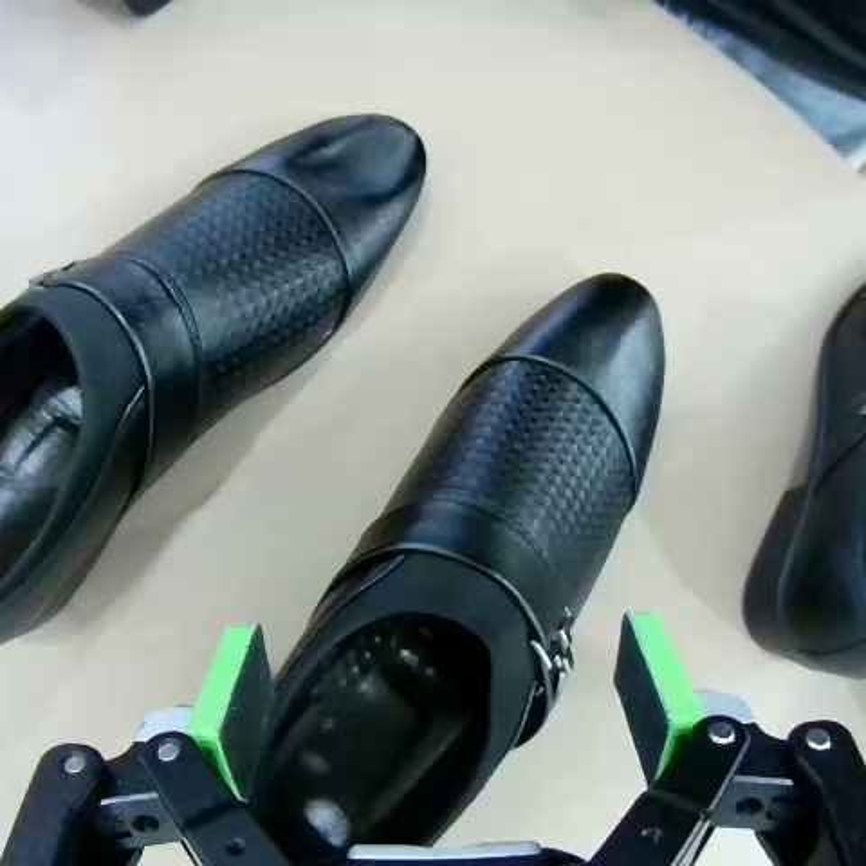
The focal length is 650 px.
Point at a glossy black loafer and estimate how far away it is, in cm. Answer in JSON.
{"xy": [430, 659], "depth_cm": 17.6}
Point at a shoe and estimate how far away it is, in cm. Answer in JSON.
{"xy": [174, 293], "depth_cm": 18.8}
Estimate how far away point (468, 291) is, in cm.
28.1
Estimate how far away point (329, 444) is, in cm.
26.2
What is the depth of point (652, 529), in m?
0.278
